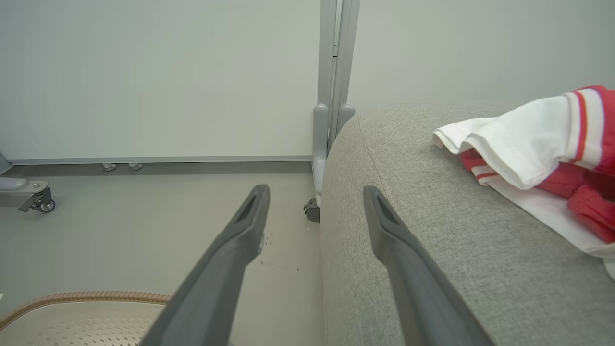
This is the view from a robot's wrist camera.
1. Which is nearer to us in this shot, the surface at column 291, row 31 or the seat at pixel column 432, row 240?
seat at pixel column 432, row 240
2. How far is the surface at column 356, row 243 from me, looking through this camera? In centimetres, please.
21.0
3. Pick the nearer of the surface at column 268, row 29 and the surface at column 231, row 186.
surface at column 268, row 29
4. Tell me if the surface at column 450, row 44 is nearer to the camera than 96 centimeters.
yep
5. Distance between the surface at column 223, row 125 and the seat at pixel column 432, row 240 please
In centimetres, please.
59.2
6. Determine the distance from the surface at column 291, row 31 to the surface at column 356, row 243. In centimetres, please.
48.4
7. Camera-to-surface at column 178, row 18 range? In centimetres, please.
48.2
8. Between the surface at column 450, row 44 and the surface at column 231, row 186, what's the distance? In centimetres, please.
67.1
